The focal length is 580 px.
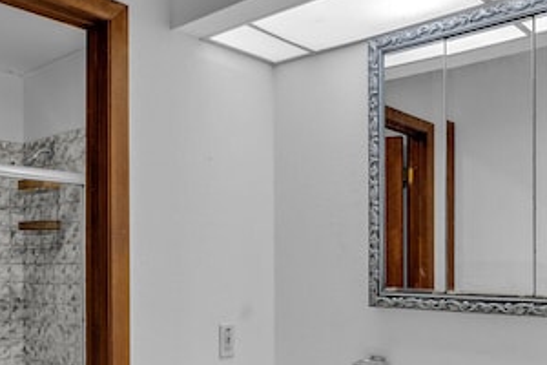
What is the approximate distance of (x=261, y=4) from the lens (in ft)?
5.74

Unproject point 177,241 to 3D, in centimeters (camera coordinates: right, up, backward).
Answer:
(-30, -19, -183)

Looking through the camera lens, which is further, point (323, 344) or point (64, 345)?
point (64, 345)

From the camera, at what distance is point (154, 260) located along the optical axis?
1748 millimetres

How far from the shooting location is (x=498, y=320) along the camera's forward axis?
1.62 m

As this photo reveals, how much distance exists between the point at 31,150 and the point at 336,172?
1.98m

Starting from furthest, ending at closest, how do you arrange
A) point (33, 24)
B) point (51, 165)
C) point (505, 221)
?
point (51, 165), point (33, 24), point (505, 221)

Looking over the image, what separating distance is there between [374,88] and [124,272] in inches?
38.5

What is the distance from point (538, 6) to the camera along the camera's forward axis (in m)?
1.64

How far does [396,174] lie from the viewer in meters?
1.87

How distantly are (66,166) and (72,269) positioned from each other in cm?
53

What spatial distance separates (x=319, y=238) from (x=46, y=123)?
1861 millimetres

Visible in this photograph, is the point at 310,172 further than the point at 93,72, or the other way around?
the point at 310,172

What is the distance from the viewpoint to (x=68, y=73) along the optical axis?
120 inches

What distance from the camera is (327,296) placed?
6.55 feet

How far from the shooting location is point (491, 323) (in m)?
1.63

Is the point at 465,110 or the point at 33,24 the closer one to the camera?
the point at 465,110

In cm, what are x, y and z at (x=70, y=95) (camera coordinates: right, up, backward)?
(-104, 43, -304)

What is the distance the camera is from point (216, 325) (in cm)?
191

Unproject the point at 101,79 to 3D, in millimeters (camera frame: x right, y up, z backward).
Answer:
(-500, 289, -1726)

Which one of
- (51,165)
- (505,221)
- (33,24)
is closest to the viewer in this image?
(505,221)

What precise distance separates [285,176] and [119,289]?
79 cm

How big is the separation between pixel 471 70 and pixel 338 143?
0.48 meters
